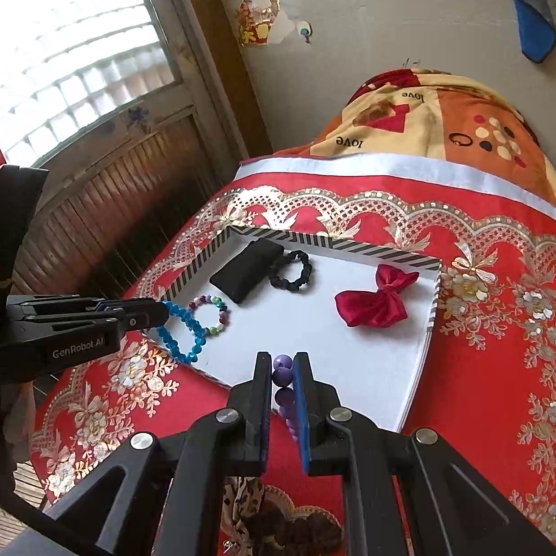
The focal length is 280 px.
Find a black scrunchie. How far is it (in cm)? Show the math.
Location: (282, 283)
Edge pixels: (271, 265), (310, 274)
Apparent size = √((310 - 271)² + (274 - 265)²) = 40 px
Physical size ≈ 5.6 cm
Distance from the camera = focal length × physical size / apparent size = 280 × 5.6 / 40 = 39.2 cm
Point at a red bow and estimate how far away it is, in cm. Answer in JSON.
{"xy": [381, 308], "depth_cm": 28.0}
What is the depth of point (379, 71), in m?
0.49
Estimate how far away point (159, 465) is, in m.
0.06
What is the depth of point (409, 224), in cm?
35.9
